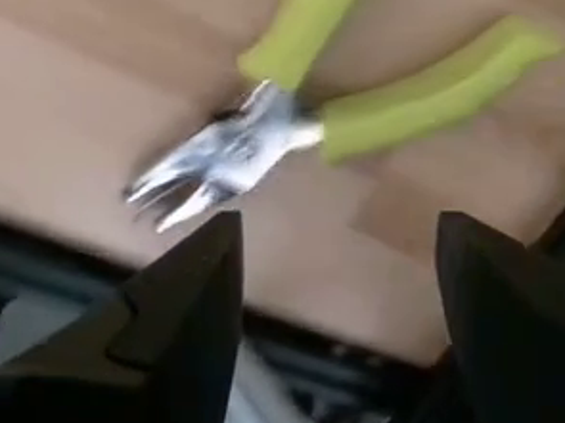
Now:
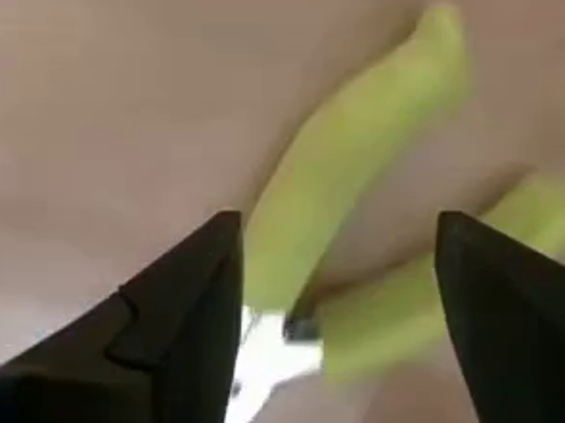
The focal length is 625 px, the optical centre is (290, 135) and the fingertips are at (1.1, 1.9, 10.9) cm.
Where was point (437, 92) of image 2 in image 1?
out of view
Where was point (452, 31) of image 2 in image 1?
out of view
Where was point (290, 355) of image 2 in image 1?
[295, 130]
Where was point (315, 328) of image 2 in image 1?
[313, 117]
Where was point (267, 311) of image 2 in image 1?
[278, 86]
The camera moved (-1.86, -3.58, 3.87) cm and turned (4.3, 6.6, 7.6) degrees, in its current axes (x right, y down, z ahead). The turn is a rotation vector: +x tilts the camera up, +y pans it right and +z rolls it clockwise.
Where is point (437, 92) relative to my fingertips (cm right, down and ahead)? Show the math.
In image 1: out of view, so can't triangulate
Depth ≈ 12.6 cm
Right of the camera = (x - centre x) × depth / focal length = (437 - 290) × 12.6 / 625 = 3.0 cm
Down from the camera = (y - centre y) × depth / focal length = (92 - 135) × 12.6 / 625 = -0.9 cm
From the fingertips = (right, down, depth) - fingertips = (3.0, -0.9, 12.6) - (1.1, 1.9, 10.9) = (1.9, -2.8, 1.7) cm
Is that point where the fingertips would close? no
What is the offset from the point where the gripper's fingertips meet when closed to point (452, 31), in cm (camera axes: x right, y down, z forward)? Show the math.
In image 1: out of view, so can't triangulate
Depth ≈ 12.2 cm
Right of the camera = (x - centre x) × depth / focal length = (452 - 290) × 12.2 / 625 = 3.2 cm
Down from the camera = (y - centre y) × depth / focal length = (31 - 135) × 12.2 / 625 = -2.0 cm
From the fingertips = (right, down, depth) - fingertips = (3.2, -2.0, 12.2) - (1.1, 1.9, 10.9) = (2.1, -3.9, 1.3) cm
Is that point where the fingertips would close? no
